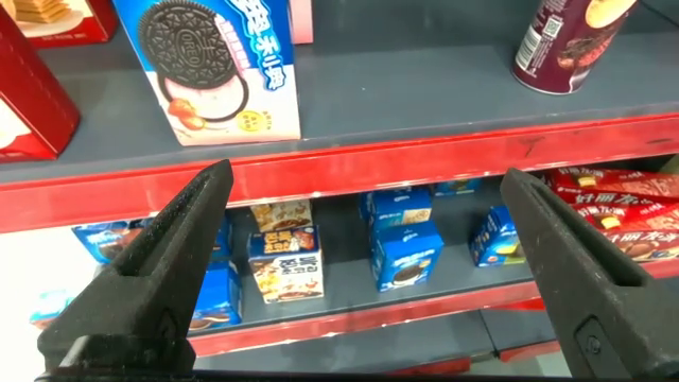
[request] How far back from the lens is the spot at pixel [470, 74] (centimeters)? A rough figure will do.
[reply] 34 centimetres.
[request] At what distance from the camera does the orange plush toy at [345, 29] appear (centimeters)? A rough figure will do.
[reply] Can't see any orange plush toy.
[request] distance between the spot at pixel [208, 122] and the blue cookie box at [212, 64] (centimeters)? A rough figure will do.
[reply] 5 centimetres.
[request] Depth estimate for the spot at pixel [163, 170], please. (in centimeters) A rough figure will do.
[reply] 27 centimetres.
